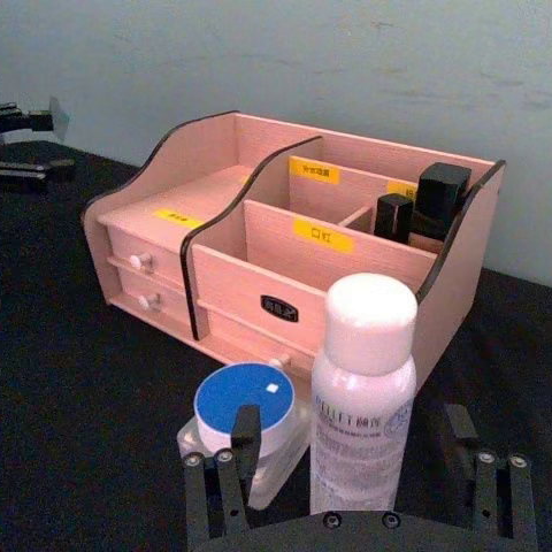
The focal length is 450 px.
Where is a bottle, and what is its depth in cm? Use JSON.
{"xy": [362, 385], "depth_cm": 17.1}
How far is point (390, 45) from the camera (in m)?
0.44
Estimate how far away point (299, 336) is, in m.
0.30
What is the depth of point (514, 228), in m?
0.46
